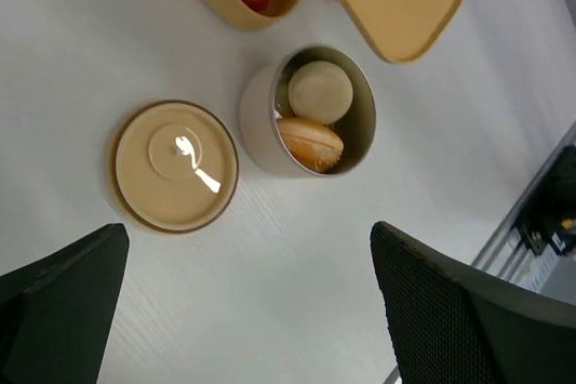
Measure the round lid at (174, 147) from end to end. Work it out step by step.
Actual span ≈ 10.8 cm
Opposite edges: (174, 101), (174, 232)
Span in the image = 232 - 101 = 131 px
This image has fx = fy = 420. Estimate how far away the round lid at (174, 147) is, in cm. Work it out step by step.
Distance from the camera = focal length × actual span / span in the image = 420 × 10.8 / 131 = 34.6 cm
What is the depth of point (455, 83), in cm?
54.6
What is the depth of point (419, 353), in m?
0.107
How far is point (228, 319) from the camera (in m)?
0.382
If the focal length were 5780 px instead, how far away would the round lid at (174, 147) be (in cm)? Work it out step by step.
Distance from the camera = focal length × actual span / span in the image = 5780 × 10.8 / 131 = 476.5 cm
